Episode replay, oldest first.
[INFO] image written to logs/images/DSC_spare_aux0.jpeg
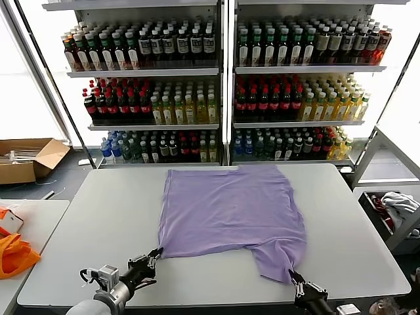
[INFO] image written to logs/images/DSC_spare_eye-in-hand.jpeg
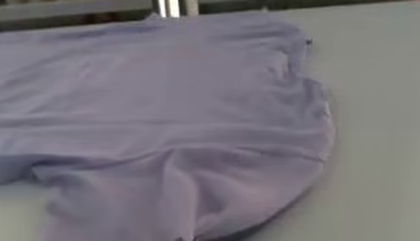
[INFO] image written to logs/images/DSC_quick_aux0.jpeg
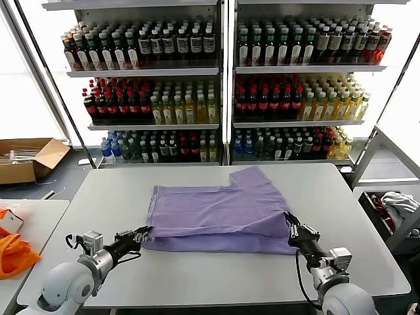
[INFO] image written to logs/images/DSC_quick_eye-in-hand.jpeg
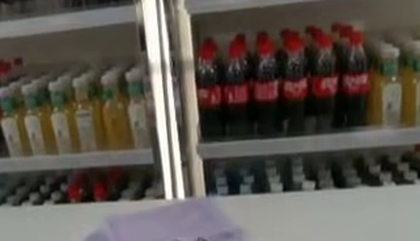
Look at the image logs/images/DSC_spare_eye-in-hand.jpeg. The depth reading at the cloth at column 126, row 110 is 422 mm.
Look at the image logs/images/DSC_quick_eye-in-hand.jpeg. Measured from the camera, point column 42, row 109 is 1151 mm away.
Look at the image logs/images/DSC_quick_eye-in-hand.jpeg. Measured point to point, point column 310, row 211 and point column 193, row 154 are 603 mm apart.
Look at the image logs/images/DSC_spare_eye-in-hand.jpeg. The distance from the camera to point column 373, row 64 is 479 mm.
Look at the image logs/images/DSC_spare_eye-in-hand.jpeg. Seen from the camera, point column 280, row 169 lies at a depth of 321 mm.
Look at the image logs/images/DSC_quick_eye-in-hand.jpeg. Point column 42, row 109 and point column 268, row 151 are 611 mm apart.
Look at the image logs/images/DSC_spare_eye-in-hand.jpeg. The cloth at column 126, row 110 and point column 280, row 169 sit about 173 mm from each other.
